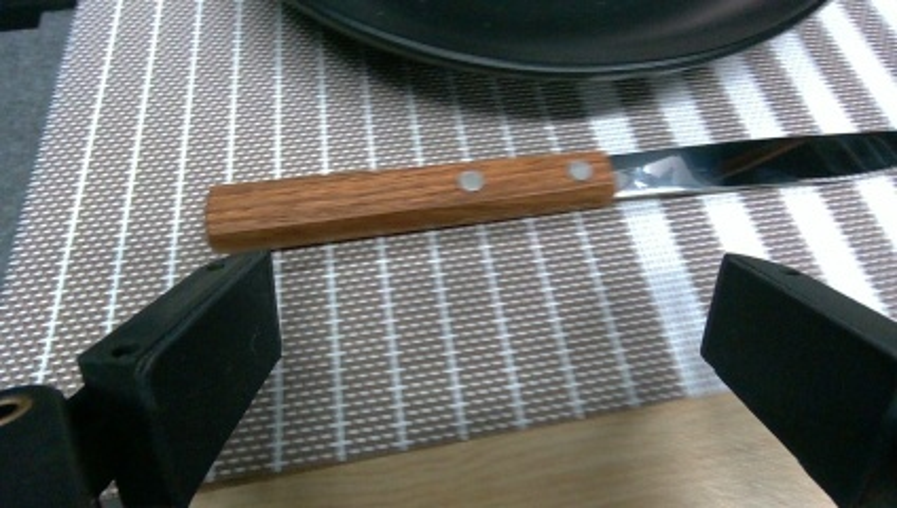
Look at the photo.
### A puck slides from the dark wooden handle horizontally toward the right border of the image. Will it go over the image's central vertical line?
Yes.

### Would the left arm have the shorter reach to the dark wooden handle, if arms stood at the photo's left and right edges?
Yes.

